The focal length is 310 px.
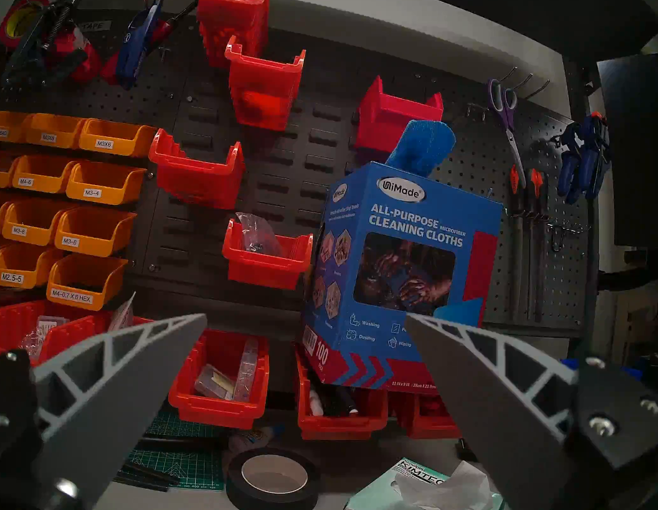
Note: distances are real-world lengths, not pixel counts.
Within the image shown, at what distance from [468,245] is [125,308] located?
0.413 metres

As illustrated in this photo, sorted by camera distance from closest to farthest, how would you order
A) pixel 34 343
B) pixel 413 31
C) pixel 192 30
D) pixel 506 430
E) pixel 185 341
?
pixel 506 430 < pixel 185 341 < pixel 34 343 < pixel 192 30 < pixel 413 31

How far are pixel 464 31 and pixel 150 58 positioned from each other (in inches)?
31.67

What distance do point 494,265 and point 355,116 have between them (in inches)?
15.46

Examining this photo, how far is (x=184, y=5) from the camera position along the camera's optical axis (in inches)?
23.79

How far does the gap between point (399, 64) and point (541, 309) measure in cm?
58.0

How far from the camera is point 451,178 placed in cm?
59.5

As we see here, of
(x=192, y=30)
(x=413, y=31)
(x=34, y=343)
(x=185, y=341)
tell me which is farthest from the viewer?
(x=413, y=31)

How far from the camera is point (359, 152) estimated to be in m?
0.557

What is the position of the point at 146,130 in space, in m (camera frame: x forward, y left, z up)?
(0.427, 0.282, 0.191)

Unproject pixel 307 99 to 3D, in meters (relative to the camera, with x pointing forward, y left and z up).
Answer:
(0.541, 0.037, 0.286)

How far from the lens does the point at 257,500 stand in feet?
0.977

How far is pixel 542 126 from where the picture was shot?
656 millimetres

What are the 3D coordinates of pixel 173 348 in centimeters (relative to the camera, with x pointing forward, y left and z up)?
(8.8, 4.7, -2.9)

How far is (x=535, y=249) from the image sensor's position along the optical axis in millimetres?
621

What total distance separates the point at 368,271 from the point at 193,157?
371mm

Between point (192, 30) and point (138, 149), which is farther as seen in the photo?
point (192, 30)

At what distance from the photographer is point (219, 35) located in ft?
1.334

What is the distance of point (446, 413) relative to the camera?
0.376m

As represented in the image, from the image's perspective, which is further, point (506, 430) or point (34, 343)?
point (34, 343)

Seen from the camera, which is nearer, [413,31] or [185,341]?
[185,341]

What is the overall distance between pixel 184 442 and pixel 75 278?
0.973 feet

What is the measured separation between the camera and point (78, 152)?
417mm
